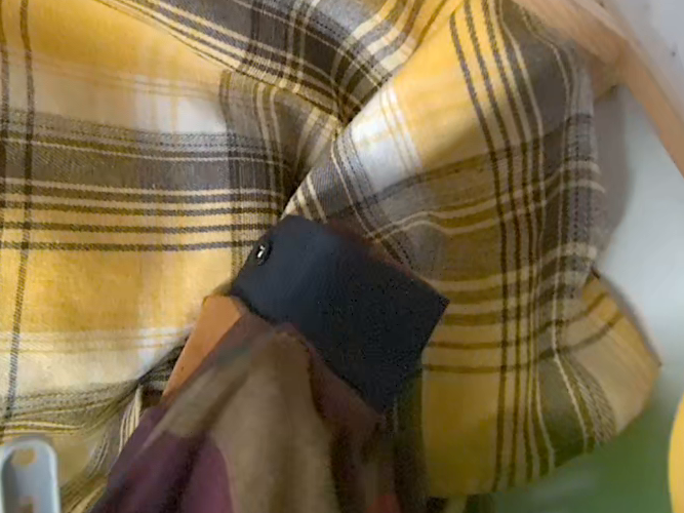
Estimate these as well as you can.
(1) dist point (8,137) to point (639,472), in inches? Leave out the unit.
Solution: 12
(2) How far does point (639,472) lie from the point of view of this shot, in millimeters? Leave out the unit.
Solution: 290
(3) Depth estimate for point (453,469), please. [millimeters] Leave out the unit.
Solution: 308
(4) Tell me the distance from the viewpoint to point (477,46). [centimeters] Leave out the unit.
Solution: 31
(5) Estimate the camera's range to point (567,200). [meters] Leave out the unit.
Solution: 0.29
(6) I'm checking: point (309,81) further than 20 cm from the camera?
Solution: yes
